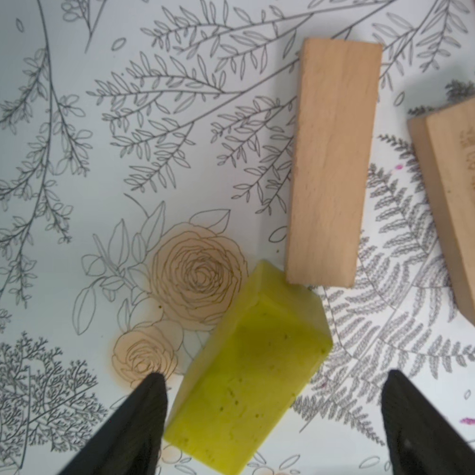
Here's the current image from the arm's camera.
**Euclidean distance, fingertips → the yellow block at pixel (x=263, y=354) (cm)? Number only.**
0.9

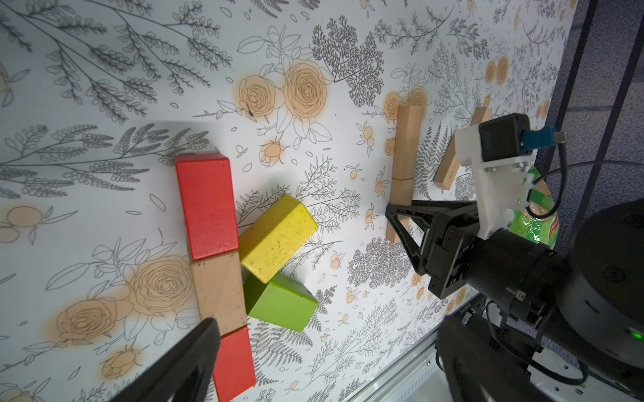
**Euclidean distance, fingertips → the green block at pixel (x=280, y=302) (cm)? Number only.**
9.9

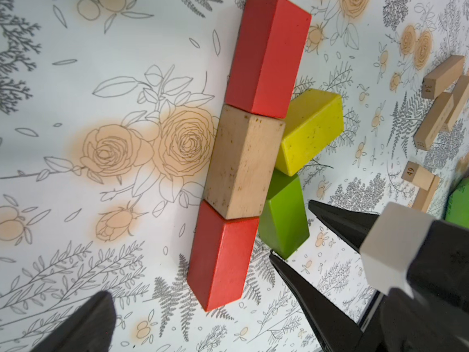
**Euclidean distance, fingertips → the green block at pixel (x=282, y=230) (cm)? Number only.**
10.5

